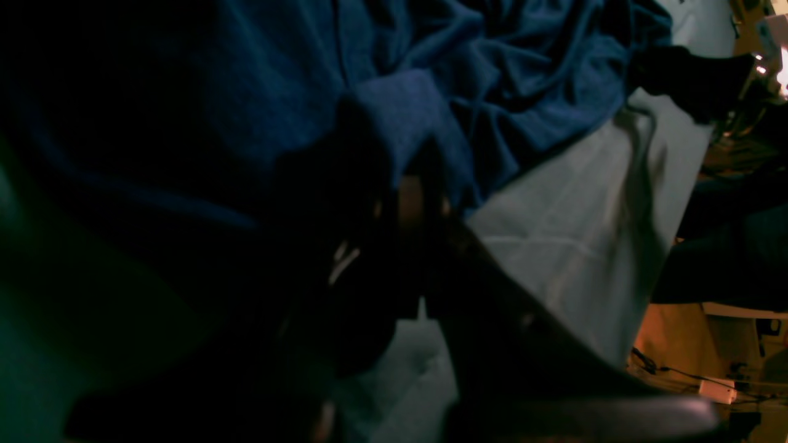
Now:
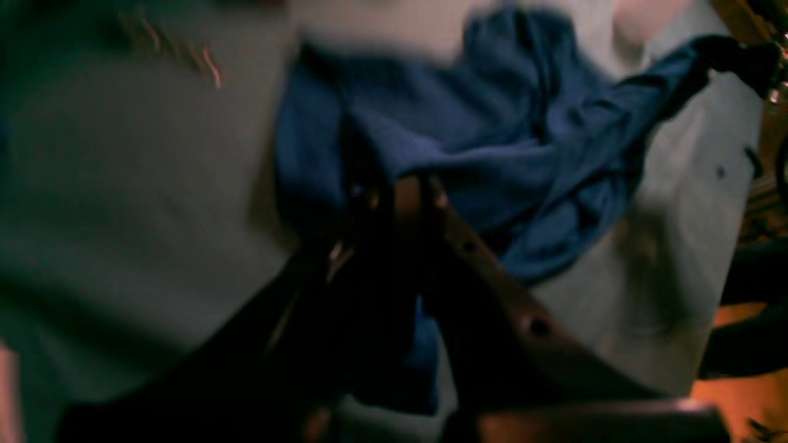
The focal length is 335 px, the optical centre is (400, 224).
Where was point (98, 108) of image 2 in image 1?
out of view
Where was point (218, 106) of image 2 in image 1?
out of view
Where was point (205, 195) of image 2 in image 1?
out of view
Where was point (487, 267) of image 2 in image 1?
on the gripper
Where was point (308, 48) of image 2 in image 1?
out of view
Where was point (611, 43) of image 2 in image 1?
out of view
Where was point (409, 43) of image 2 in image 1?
out of view
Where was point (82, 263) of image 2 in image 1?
out of view
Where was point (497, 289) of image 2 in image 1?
on the gripper
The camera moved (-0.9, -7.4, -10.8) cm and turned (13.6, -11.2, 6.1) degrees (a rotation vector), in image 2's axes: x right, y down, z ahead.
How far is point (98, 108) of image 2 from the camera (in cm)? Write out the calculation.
In image 1: out of view, so can't triangulate
Estimated depth ≈ 23.2 cm
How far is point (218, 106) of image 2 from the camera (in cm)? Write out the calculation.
In image 1: out of view, so can't triangulate
Estimated depth ≈ 26.5 cm
